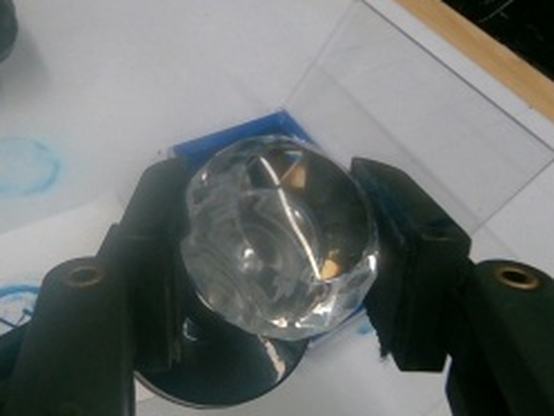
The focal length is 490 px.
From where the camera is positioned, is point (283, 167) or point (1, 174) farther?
point (1, 174)

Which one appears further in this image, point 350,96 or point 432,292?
point 350,96

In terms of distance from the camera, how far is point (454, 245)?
7.9cm

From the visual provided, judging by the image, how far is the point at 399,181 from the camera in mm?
97

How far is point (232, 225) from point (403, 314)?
33 mm

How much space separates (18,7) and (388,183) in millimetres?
362

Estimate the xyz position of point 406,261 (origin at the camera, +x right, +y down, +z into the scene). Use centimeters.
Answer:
(2.1, 0.9, 8.1)

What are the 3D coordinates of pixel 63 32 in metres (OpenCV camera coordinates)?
(-0.158, -0.130, 0.338)

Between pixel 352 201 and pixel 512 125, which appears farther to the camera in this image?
pixel 512 125

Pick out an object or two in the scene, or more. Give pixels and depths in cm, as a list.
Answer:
- stamp (277, 236): 8.8 cm

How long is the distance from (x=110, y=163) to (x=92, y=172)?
1.2 cm

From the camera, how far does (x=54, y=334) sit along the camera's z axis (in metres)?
0.059

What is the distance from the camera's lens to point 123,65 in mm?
331

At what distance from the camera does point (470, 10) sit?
5.794 feet

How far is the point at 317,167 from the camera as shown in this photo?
0.094 meters

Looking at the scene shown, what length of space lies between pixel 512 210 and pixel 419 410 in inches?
6.50

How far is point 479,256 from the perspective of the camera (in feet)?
0.998

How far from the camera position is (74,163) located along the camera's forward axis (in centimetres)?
27.0
